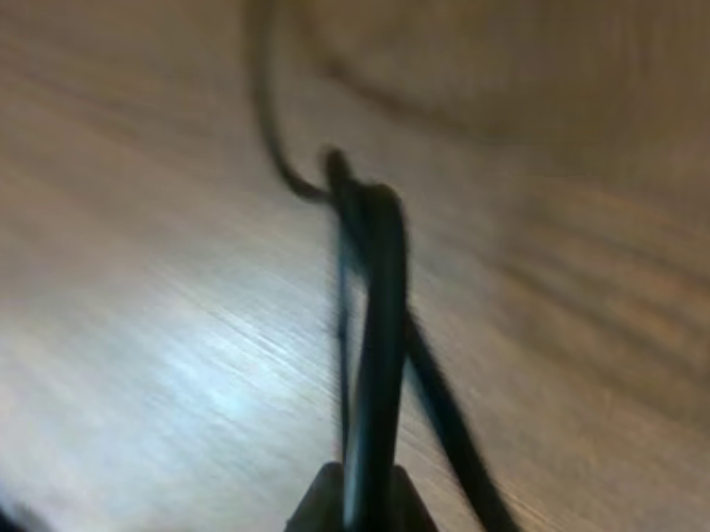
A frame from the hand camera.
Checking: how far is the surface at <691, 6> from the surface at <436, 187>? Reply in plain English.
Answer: A straight line from the surface at <691, 6> to the surface at <436, 187> would be 0.092m long.
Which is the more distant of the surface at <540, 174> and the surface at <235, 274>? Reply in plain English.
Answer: Of the surface at <540, 174> and the surface at <235, 274>, the more remote from the camera is the surface at <235, 274>.
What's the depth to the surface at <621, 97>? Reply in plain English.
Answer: In camera coordinates, the surface at <621, 97> has a depth of 0.172m.
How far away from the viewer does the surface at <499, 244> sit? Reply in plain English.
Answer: The scene depth at the surface at <499, 244> is 0.197m.
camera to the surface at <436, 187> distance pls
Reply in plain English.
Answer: The distance from the camera to the surface at <436, 187> comes out to 0.211m.
